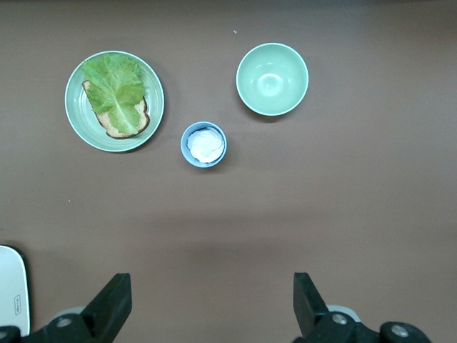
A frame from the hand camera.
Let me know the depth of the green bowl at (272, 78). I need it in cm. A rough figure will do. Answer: 56 centimeters.
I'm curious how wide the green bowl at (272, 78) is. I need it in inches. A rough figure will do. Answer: 5 inches.
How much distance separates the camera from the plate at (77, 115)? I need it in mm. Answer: 556 millimeters.
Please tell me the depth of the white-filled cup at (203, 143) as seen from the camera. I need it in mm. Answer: 529 millimeters.
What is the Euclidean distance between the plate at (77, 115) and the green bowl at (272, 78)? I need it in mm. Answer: 401 millimeters.
